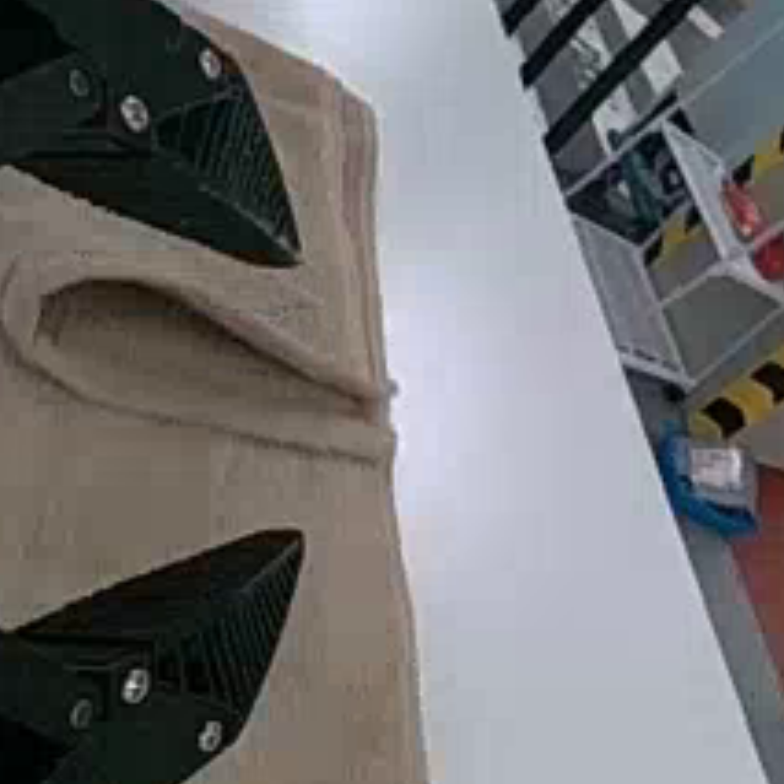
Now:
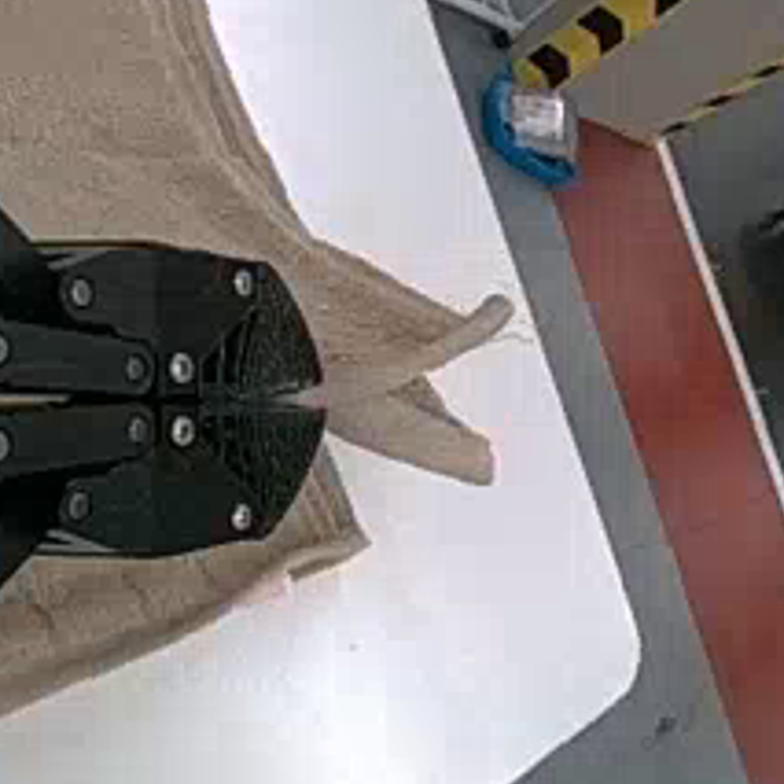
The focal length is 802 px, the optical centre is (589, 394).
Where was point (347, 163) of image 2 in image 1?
[577, 697]
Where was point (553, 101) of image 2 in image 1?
[730, 451]
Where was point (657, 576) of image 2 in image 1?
out of view
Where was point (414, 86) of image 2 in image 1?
[646, 566]
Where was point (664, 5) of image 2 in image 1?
out of view
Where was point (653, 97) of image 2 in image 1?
out of view
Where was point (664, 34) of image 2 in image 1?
out of view
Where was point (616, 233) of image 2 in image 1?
out of view
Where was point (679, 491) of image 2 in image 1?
out of view
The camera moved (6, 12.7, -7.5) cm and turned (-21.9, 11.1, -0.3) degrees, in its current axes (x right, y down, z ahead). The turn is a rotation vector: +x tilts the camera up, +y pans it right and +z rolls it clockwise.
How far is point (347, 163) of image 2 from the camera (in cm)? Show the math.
Same point in image 1: (577, 697)
Lens distortion: small
Without the rotation = (577, 697) rotated by (21.9, -11.1, 0.3) degrees = (423, 379)
Disparity in y = 379 - 163 = 216 px
Pixels from centre = 379 - 394 = -15 px
Depth = (focal length · move down - pixels from centre · move ahead) / disparity = (802 · 12.7 - (-15) · (-7.5)) / 216 = (10185.4 - 112.5) / 216 = 10072.9 / 216 = 46.6 cm
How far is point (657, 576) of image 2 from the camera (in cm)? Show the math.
Same point in image 1: out of view, so can't triangulate
Depth by eye ≈ 214.6 cm
